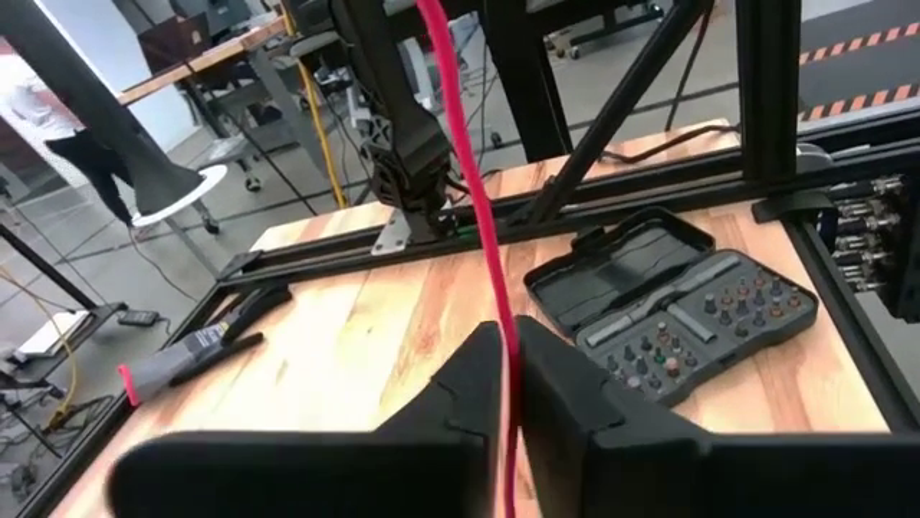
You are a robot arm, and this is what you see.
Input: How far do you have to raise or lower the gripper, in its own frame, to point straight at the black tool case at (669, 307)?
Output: You'd move 10.2 centimeters down.
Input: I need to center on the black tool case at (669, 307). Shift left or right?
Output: Right.
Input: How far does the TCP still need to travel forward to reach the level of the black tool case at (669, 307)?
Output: 23.6 centimeters more.
